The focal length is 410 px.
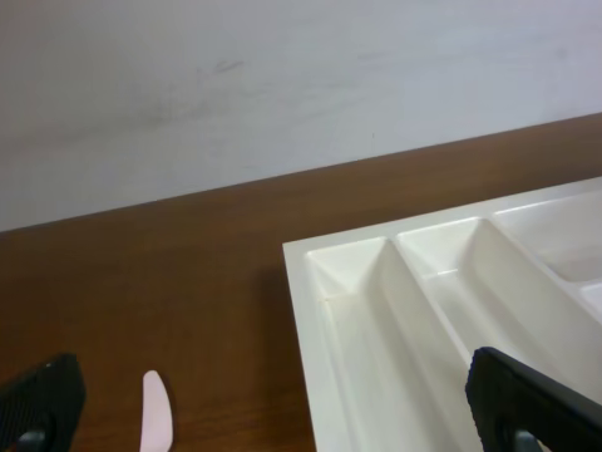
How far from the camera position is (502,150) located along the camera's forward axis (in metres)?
0.56

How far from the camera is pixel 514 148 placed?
1.842 feet

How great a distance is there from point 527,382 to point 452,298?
10.90 inches

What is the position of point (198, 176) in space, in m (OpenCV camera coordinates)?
(-0.154, -0.074, 0.606)

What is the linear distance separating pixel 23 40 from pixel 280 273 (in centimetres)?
45.0

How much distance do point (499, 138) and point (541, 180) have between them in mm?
140

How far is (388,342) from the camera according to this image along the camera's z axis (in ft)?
1.02

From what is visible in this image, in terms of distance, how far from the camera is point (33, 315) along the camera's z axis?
417mm

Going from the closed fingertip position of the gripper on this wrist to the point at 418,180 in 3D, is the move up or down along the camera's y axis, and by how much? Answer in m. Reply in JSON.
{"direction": "up", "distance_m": 0.093}

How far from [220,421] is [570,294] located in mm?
242

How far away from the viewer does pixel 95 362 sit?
1.127ft

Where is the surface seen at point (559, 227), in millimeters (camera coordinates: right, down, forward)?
(223, 2, 361)

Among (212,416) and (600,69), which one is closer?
(212,416)

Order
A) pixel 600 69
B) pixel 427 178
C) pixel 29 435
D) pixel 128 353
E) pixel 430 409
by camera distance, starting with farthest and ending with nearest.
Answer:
pixel 600 69
pixel 427 178
pixel 128 353
pixel 430 409
pixel 29 435

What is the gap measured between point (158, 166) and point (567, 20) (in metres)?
0.59

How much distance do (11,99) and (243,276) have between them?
42.1 cm

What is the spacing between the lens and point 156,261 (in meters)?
0.47

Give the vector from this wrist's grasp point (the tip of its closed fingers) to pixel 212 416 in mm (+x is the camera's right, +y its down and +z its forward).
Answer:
(-56, 99, 186)

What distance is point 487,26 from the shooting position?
54.4 centimetres

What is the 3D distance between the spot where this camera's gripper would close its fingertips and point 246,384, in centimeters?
22.4

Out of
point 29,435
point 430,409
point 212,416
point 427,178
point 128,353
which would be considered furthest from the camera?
point 427,178

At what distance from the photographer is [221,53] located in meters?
0.53

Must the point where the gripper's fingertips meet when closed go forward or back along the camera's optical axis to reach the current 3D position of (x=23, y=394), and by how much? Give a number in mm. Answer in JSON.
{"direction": "back", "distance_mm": 24}

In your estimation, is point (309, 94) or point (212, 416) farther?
point (309, 94)

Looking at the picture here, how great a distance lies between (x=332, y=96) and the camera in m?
0.57

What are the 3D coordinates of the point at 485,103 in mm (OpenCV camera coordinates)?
(262, -174, 591)

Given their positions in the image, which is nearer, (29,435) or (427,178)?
(29,435)
